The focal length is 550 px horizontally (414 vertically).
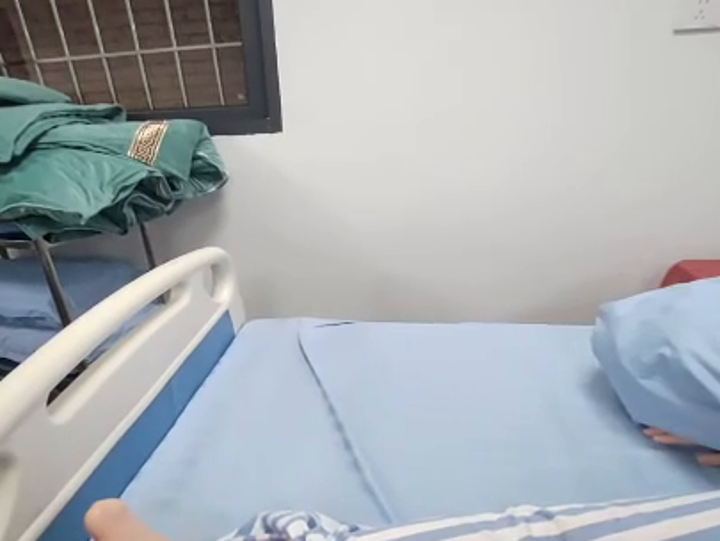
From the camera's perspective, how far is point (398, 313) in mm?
1651

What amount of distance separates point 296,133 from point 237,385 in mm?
1063

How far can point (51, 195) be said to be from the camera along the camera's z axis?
94.2 cm

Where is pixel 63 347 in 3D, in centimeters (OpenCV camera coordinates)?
(-30.3, 10.3, 52.7)

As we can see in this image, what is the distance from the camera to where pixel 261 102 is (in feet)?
4.580

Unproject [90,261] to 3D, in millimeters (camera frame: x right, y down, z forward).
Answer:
(-835, -40, 1615)

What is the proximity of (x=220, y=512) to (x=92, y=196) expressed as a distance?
78.1 cm

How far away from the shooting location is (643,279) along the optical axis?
1.467 metres

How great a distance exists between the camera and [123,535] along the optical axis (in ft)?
1.449

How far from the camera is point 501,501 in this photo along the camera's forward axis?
66.1 cm

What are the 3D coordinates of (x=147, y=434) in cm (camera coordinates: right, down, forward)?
(-28.7, 29.1, 70.8)

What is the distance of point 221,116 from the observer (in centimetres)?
145.9

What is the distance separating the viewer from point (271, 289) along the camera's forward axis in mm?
1645

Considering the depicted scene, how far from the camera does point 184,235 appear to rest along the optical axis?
155.7 centimetres

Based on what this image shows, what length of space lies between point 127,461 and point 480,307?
3.743 feet
